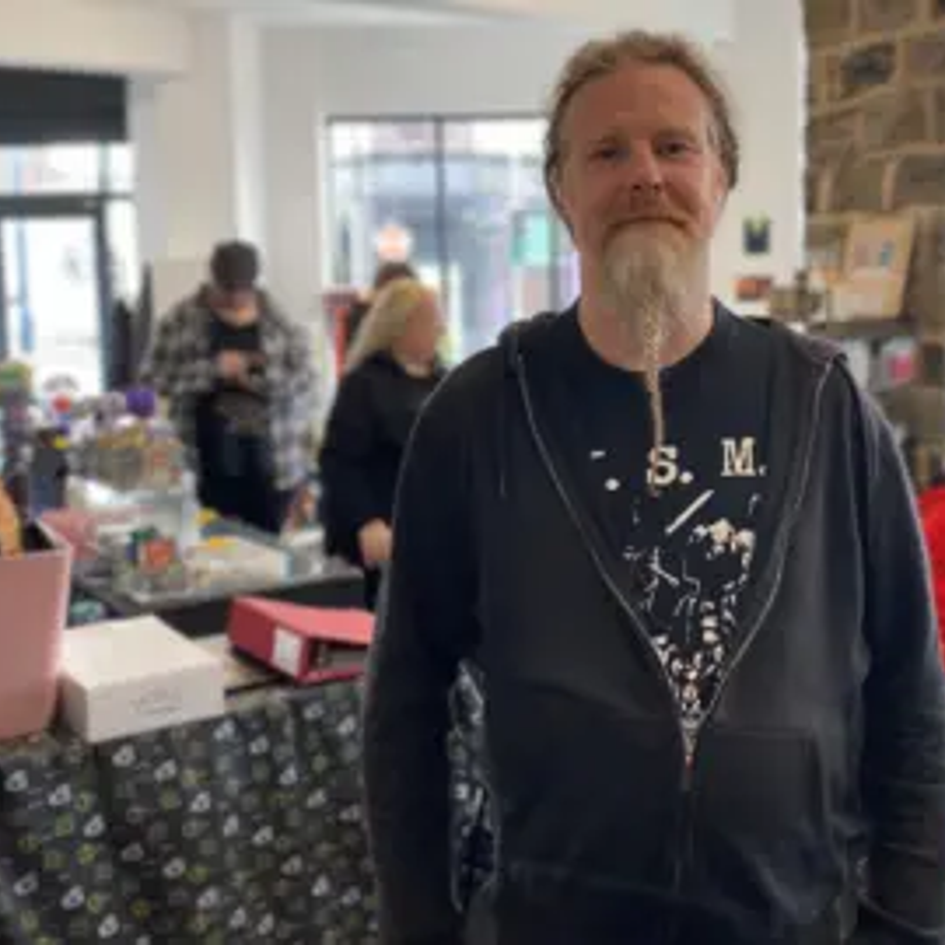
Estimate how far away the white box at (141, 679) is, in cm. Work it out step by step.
Opposite edges: (59, 679), (226, 679)
Physical size ≈ 26.0 cm
Apparent size = 226 - 59 = 167 px
Focal length ≈ 1530 px
Distance = focal length · physical size / apparent size = 1530 · 26.0 / 167 = 238.2 cm
